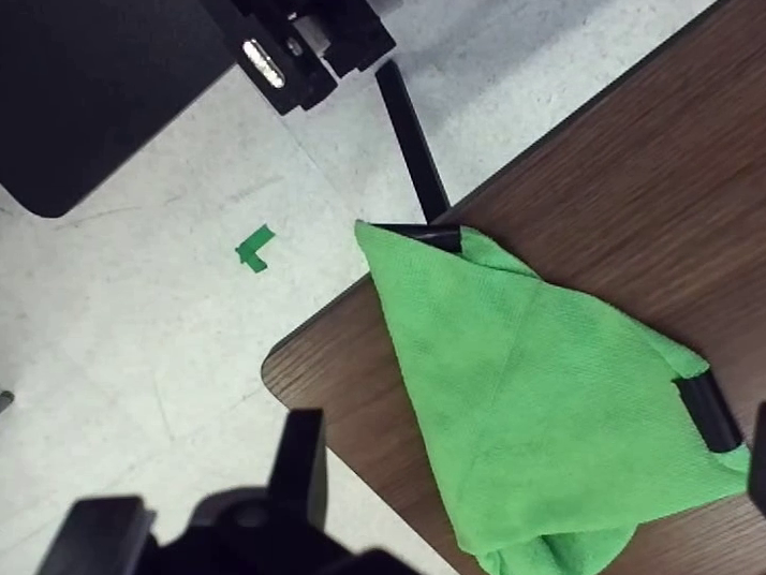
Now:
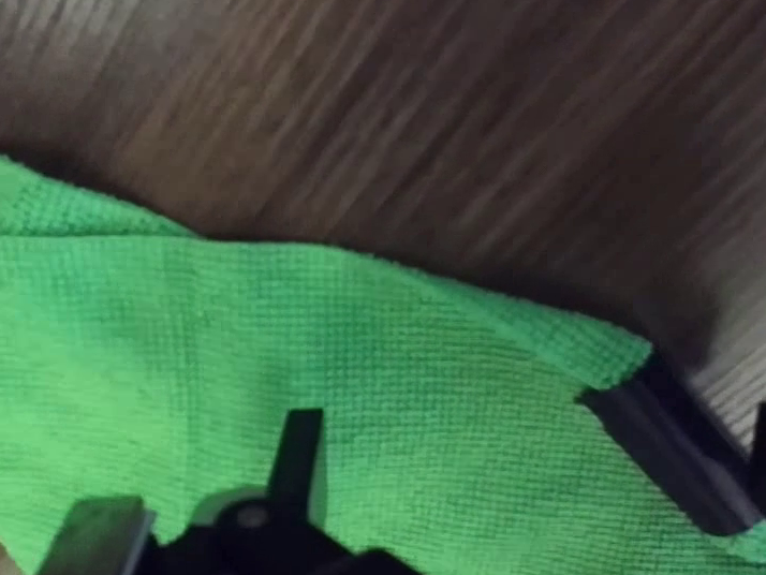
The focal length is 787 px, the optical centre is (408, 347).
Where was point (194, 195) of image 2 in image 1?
[547, 264]
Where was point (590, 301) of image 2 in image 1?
[690, 341]
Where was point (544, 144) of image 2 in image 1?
[690, 279]
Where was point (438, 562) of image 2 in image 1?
[590, 438]
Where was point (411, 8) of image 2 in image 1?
[656, 222]
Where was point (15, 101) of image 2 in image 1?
[494, 216]
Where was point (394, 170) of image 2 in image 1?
[629, 274]
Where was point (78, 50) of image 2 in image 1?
[527, 206]
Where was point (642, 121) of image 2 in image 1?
[729, 280]
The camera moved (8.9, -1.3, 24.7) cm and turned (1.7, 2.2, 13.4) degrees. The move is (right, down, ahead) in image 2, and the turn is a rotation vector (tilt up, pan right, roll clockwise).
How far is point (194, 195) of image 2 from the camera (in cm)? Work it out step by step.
Same point in image 1: (547, 264)
Lens distortion: small
Without the rotation = (547, 264) rotated by (-1.7, -2.2, -13.4) degrees = (496, 262)
Parallax in x = 496 − 194 = 302 px
Pixels from centre = 496 − 408 = 88 px
Depth = (focal length × move right − pixels from centre × move ahead) ÷ parallax = (787 × 8.9 − 88 × 24.7) ÷ 302 = (7004.3 − 2173.6) ÷ 302 = 4830.7 ÷ 302 = 16.0 cm
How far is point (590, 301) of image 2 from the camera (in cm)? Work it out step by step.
Same point in image 1: (690, 341)
Lens distortion: small
Without the rotation = (690, 341) rotated by (-1.7, -2.2, -13.4) degrees = (650, 303)
Parallax in x = 650 − 590 = 60 px
Pixels from centre = 650 − 408 = 242 px
Depth = (focal length × move right − pixels from centre × move ahead) ÷ parallax = (787 × 8.9 − 242 × 24.7) ÷ 60 = (7004.3 − 5977.4) ÷ 60 = 1026.9 ÷ 60 = 17.1 cm
